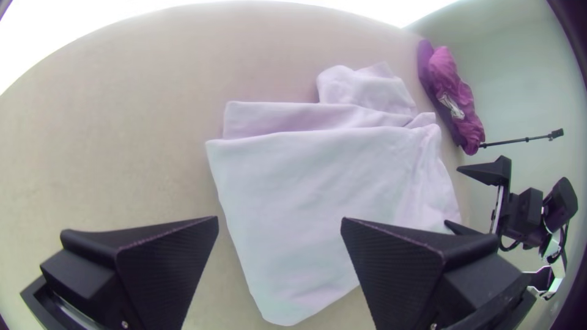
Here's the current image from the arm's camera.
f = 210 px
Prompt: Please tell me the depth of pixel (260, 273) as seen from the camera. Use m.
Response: It's roughly 0.14 meters from the lens.

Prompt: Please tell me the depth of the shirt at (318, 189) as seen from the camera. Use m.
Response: It's roughly 0.15 meters from the lens.

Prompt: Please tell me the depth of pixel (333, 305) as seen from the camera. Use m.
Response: It's roughly 0.22 meters from the lens.

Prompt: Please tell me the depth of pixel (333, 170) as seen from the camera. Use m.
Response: It's roughly 0.16 meters from the lens.

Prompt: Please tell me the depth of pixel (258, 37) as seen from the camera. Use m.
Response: It's roughly 0.20 meters from the lens.

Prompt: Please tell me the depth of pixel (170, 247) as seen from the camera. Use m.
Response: It's roughly 0.06 meters from the lens.

